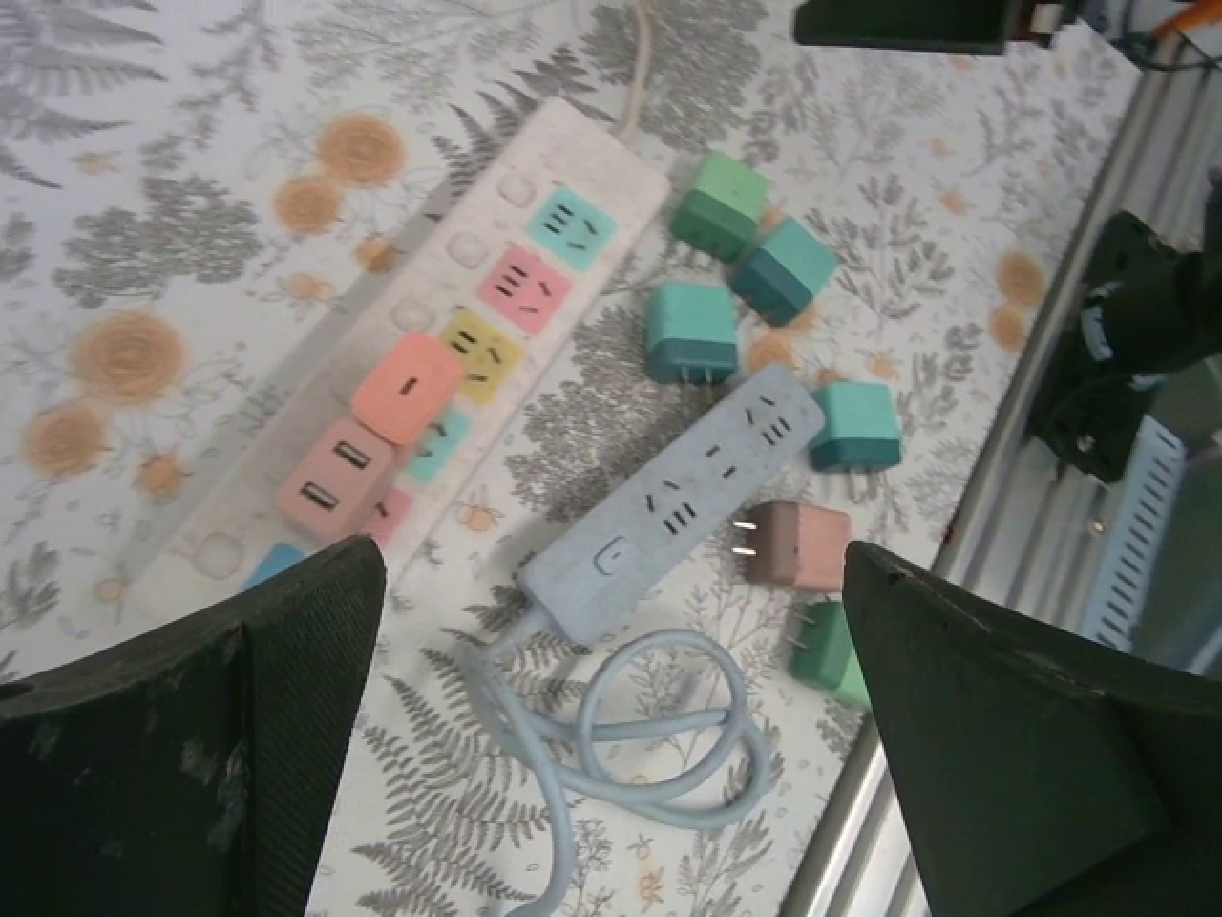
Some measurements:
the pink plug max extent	4 centimeters.
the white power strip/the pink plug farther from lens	The white power strip.
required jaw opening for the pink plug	3 centimeters.
